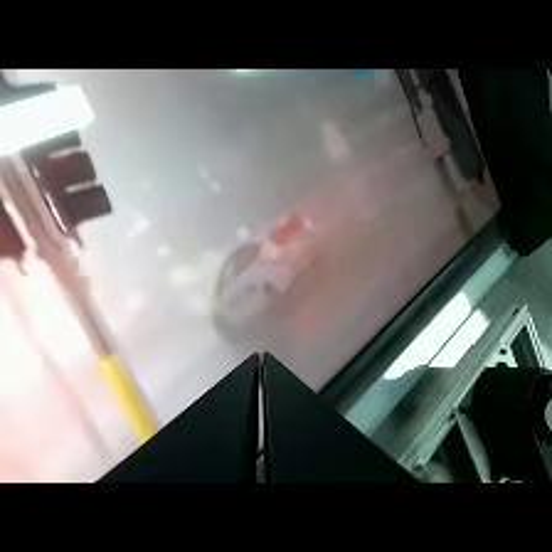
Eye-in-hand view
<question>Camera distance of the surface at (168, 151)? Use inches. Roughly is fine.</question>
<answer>21 in</answer>
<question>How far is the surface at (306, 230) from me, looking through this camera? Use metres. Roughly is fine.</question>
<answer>0.64 m</answer>
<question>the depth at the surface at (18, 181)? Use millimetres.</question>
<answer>443 mm</answer>
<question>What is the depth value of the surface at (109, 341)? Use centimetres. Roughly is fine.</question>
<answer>48 cm</answer>
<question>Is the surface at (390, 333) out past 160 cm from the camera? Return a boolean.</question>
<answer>false</answer>
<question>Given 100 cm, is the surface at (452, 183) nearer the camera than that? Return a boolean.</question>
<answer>true</answer>
